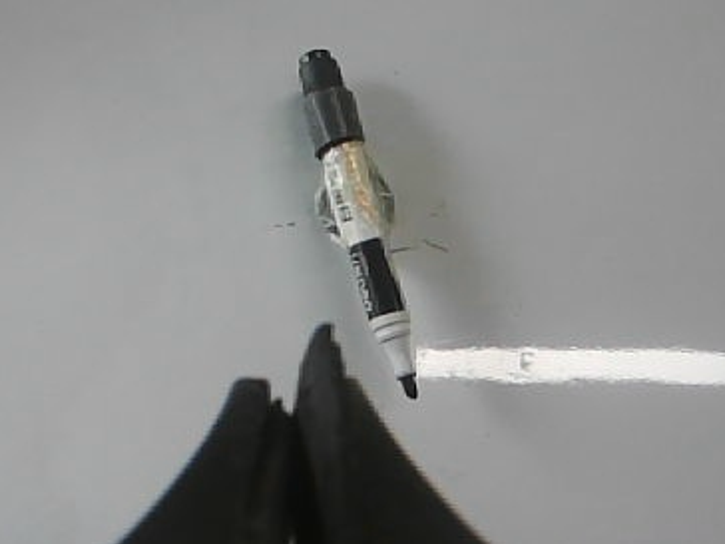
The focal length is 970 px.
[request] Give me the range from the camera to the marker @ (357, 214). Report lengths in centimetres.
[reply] About 35.8 centimetres from the camera.
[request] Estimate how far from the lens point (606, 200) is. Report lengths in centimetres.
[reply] It's about 38.8 centimetres away.
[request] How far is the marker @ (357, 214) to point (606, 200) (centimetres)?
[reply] That's roughly 10.2 centimetres.
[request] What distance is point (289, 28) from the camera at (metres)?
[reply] The camera is 0.396 metres from point (289, 28).
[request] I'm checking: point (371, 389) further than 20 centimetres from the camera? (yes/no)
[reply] Yes
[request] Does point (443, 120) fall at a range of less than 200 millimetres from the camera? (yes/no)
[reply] No
